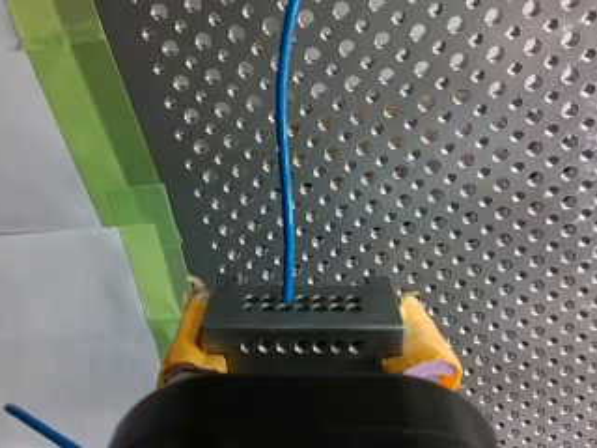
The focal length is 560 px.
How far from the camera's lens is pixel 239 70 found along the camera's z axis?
33.3 cm

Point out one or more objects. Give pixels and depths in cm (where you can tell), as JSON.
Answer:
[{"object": "black connector", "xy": [301, 316]}, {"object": "perforated table", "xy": [502, 187], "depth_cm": 35.8}, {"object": "blue cable", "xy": [286, 168]}, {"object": "green tape", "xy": [129, 176], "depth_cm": 36.7}]

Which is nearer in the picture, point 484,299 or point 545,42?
point 545,42

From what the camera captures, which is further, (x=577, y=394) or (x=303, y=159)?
(x=577, y=394)

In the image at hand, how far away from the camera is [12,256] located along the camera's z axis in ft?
1.334

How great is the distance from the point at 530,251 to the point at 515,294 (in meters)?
0.035

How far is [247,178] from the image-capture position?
1.189 ft

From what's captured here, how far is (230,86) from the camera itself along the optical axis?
0.339 meters

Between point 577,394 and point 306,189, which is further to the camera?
point 577,394

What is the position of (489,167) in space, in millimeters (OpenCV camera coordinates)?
(118, -35, 350)

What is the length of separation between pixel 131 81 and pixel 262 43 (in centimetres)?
8.2

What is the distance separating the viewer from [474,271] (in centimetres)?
38.8

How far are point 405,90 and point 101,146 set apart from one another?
0.192m

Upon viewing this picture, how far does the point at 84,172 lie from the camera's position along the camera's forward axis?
36.7cm

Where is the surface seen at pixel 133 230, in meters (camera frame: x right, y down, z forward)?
(-0.114, 0.005, 0.385)

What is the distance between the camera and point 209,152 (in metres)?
0.356

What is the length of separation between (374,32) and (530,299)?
0.213 meters

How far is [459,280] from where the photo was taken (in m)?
0.393
